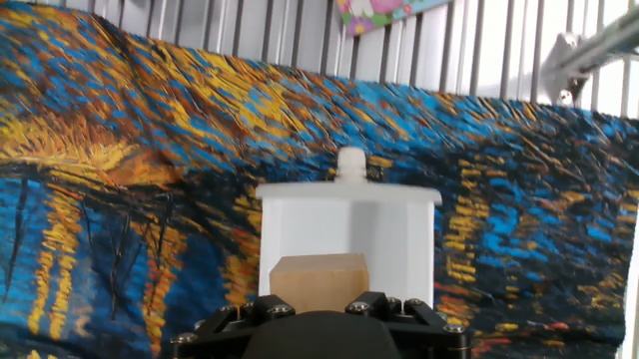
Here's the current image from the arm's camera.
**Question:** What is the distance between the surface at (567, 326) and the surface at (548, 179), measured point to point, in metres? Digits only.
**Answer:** 0.191

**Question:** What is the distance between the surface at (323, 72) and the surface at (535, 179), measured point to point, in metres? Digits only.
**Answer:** 0.313

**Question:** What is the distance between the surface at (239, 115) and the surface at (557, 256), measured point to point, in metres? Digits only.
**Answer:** 0.458

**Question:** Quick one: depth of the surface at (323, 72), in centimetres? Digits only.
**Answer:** 60.8

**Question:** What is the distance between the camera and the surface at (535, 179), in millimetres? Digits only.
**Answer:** 595

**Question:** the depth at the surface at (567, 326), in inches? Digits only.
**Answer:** 23.0

